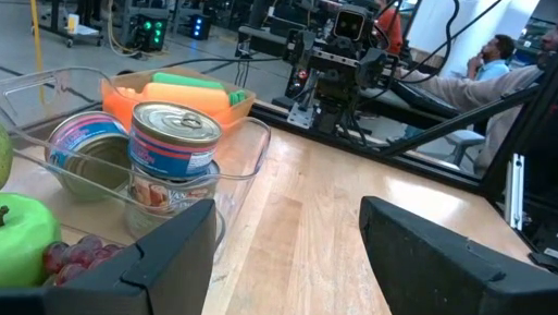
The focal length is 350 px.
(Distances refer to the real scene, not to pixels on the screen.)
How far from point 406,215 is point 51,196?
0.37 metres

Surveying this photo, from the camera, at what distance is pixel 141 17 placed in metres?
4.35

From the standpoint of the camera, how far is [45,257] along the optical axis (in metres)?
0.21

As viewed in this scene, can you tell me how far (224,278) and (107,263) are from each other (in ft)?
0.91

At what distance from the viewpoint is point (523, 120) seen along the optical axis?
0.70m

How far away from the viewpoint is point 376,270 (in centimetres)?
9.8

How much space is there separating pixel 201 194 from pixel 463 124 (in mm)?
593

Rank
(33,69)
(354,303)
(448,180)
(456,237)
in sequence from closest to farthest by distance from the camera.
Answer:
1. (456,237)
2. (354,303)
3. (448,180)
4. (33,69)

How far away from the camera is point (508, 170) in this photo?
716mm

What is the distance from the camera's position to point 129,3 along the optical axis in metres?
4.11

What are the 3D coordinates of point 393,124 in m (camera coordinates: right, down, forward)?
(0.382, -0.111, 1.211)

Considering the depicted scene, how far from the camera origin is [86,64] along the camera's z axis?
3.37 meters

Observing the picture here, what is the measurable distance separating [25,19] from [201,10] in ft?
7.68

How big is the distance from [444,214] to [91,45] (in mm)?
4517

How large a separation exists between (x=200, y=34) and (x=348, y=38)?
201.26 inches

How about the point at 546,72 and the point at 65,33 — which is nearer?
the point at 546,72

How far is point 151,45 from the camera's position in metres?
4.49

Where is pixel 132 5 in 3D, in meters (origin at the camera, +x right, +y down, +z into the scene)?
(-1.845, -1.899, 4.234)

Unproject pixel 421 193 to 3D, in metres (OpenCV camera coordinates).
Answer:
(0.261, 0.066, 0.669)

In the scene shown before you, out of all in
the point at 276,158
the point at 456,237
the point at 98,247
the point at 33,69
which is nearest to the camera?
the point at 456,237

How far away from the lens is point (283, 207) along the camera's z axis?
47.2 centimetres

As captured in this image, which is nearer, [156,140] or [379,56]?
[156,140]

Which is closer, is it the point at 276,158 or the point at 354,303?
the point at 354,303
